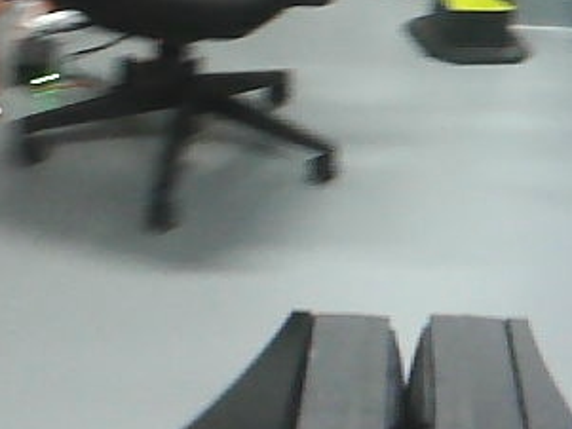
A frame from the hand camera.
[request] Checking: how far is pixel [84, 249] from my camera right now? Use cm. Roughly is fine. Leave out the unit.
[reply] 173
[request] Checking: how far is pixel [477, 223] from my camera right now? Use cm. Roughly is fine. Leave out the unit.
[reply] 186
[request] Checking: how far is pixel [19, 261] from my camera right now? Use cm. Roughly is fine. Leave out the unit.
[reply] 170
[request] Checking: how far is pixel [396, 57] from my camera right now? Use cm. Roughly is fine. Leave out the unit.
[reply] 262
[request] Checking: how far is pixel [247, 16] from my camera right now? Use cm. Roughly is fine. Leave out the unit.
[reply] 156
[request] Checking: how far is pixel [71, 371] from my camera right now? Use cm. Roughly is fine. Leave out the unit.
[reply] 144
